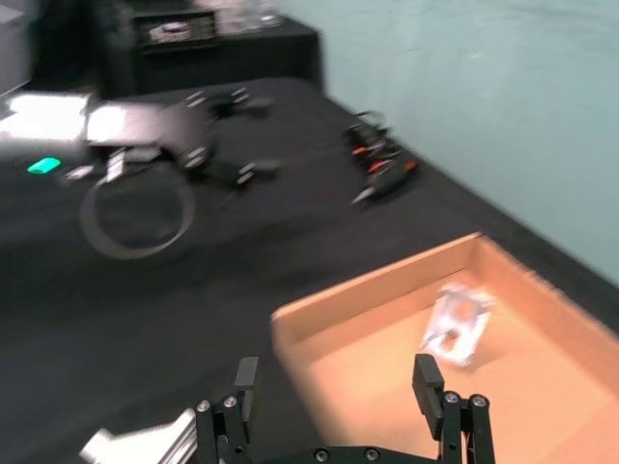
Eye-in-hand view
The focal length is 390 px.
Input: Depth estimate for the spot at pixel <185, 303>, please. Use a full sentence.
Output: From the viewpoint of this photo, the spot at pixel <185, 303> is 12.7 inches away.
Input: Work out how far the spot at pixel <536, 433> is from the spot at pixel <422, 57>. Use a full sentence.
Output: The direct distance between the spot at pixel <536, 433> and the spot at pixel <422, 57> works out to 30.5 inches.
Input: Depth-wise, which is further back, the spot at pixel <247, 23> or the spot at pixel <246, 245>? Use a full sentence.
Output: Of the spot at pixel <247, 23> and the spot at pixel <246, 245>, the one sitting further away is the spot at pixel <247, 23>.
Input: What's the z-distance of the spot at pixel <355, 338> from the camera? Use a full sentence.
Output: Along the camera's viewing axis, the spot at pixel <355, 338> is 11.9 inches out.
